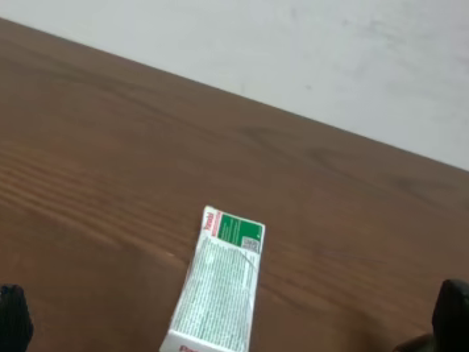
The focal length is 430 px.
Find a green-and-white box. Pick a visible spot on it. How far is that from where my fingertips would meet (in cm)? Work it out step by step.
Where the fingertips would meet: pixel (218, 304), depth: about 9.5 cm
Green-and-white box: pixel (208, 336), depth: about 25.0 cm
Forward = object depth - fingertip depth = 25.0 - 9.5 = 15.5 cm
Right of the fingertips: about -0.7 cm
Down from the fingertips: about 7.4 cm
Total distance = sqrt(forward^2 + right^2 + down^2) = sqrt(15.5^2 + (-0.7)^2 + 7.4^2) = 17.2 cm
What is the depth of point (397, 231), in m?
0.438
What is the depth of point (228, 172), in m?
0.450
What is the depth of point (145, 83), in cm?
57.8
